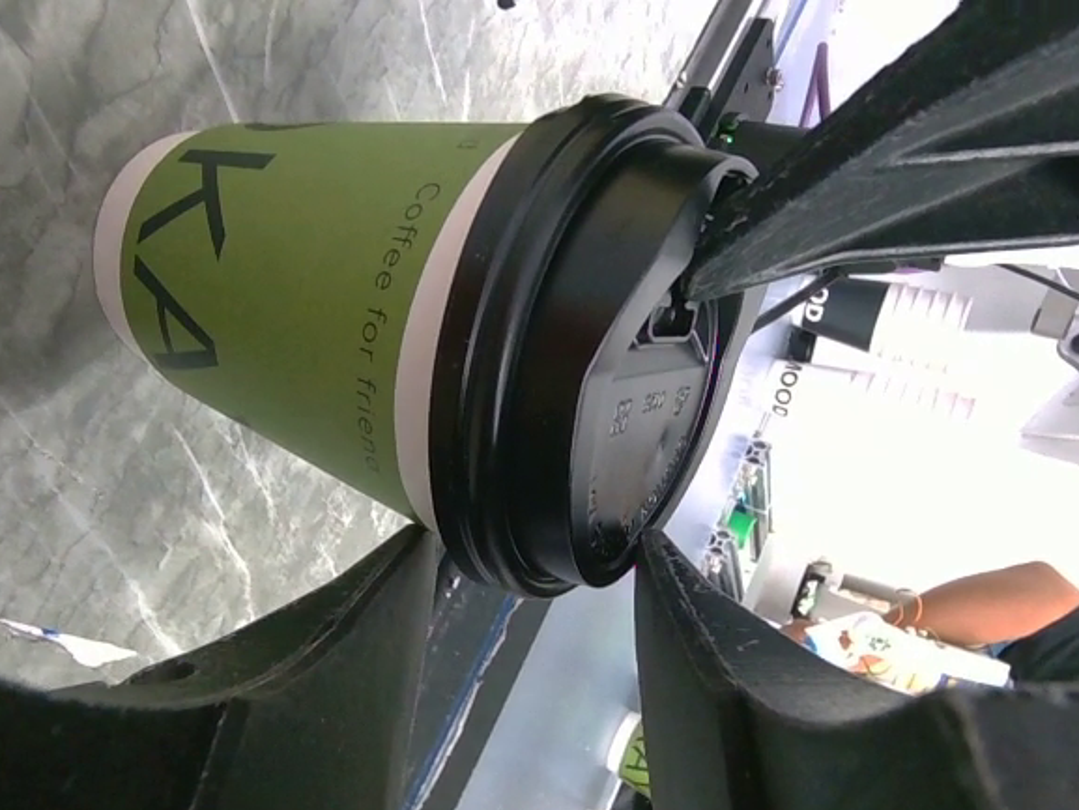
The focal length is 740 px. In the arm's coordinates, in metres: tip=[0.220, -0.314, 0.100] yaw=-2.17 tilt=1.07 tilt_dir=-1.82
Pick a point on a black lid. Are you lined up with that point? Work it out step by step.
Black lid: at (578, 397)
Spot straight below the gripper: (207, 410)
Gap right in the image ≈ -0.022 m (as if seen from straight overhead; perspective puts the point's pixel right of the landing spot)
Gap up in the image ≈ 0.049 m
Image right, in the arm's axes = (cos(yaw), sin(yaw)) = (cos(-2.17), sin(-2.17)) = (-0.564, -0.826)
Image up, in the arm's axes = (-sin(yaw), cos(yaw)) = (0.826, -0.564)
Move = gap right · image right + gap up · image up = -0.022 · (-0.564, -0.826) + 0.049 · (0.826, -0.564) = (0.053, -0.009) m
Goal = tip + move = (0.220, -0.314) + (0.053, -0.009) = (0.273, -0.323) m
Distance to move = √(0.053² + (-0.009)²) = 0.054 m
Lined up (within 0.02 m)? 0.054 ≥ 0.02, so no
